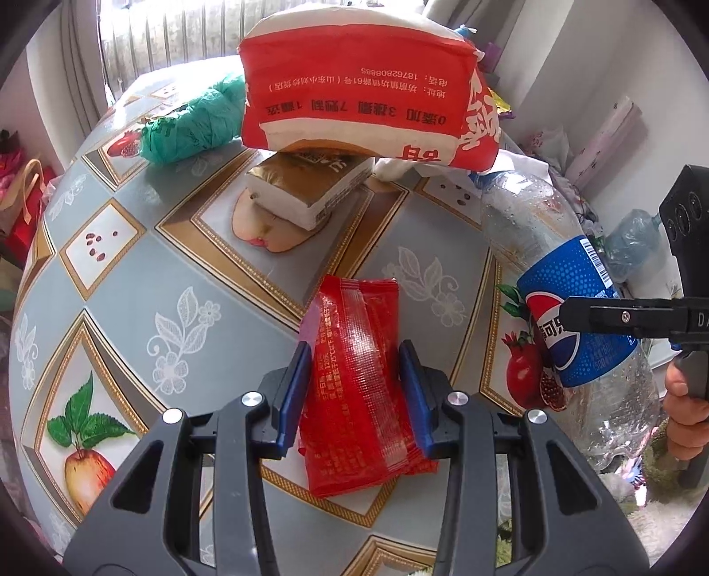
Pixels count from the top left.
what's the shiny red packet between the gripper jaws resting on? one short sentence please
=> it's resting on the table with the fruit-patterned cover.
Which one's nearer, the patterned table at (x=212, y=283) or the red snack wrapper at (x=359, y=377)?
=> the red snack wrapper
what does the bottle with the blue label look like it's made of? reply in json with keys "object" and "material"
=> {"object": "bottle with blue label", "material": "clear plastic"}
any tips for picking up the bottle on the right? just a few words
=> grip gently, it can crush easily
